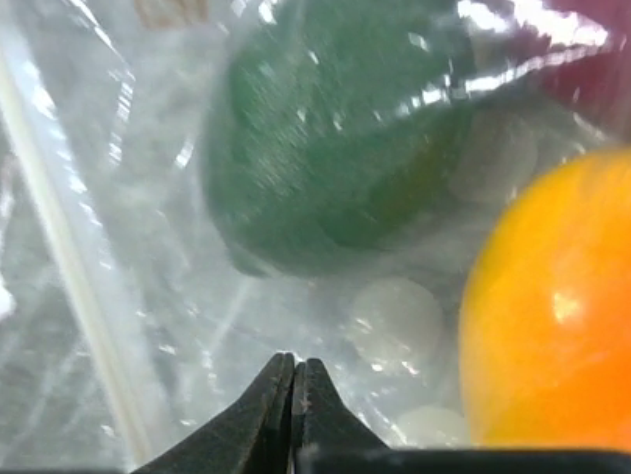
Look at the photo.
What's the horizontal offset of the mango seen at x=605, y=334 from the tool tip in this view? Right by 61 millimeters.
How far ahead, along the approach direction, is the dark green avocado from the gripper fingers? 45 millimeters.
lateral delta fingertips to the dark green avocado Right by 7 millimeters.
